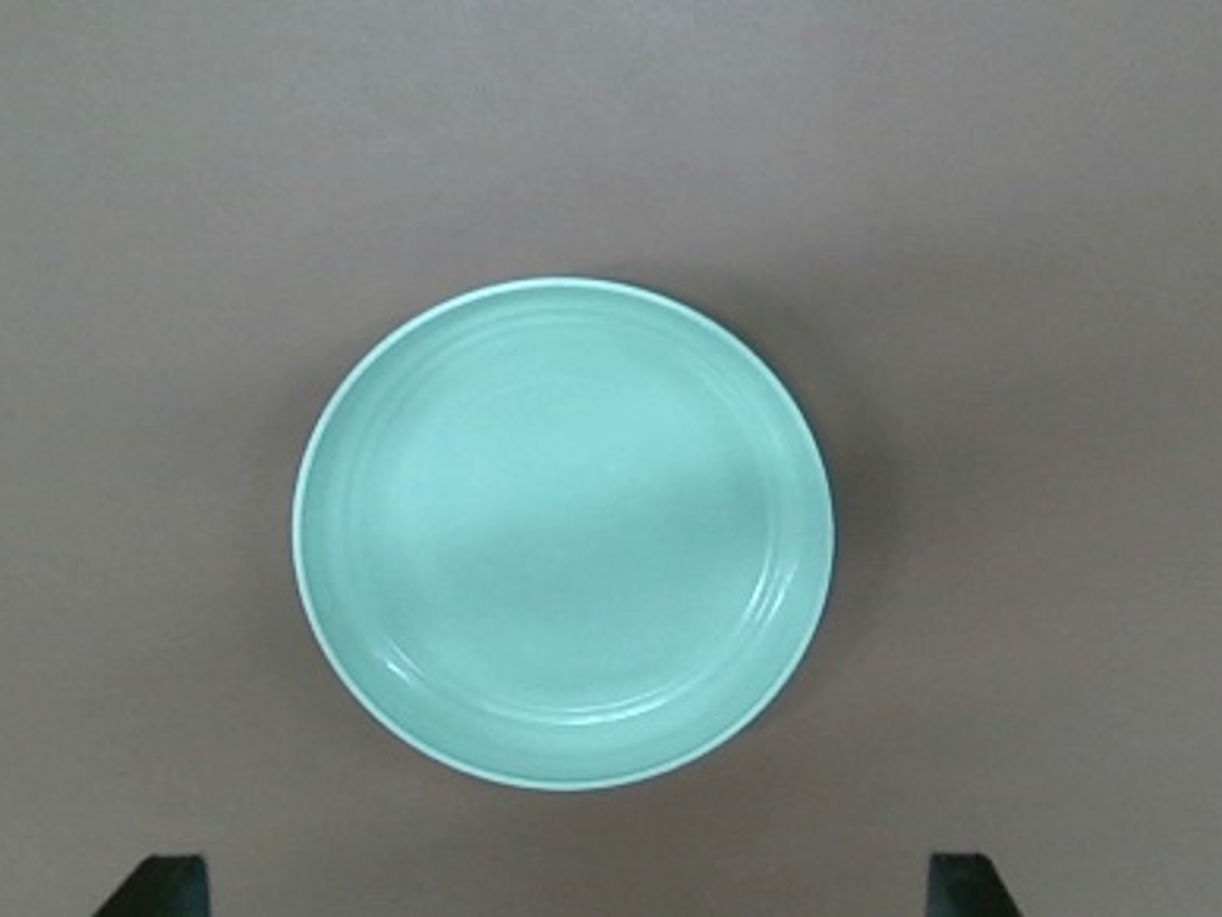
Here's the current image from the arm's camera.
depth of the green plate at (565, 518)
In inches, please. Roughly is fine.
18 inches
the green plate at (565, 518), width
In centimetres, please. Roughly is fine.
20 centimetres
